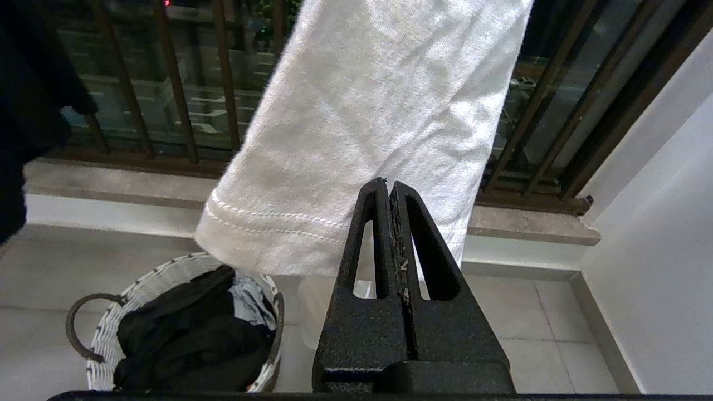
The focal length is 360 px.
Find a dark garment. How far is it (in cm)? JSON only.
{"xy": [196, 350], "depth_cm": 69.1}
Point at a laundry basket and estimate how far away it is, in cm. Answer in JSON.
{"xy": [184, 268], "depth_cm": 83.1}
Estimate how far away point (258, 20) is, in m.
0.786
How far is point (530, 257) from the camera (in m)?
1.227
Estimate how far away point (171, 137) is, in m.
1.016
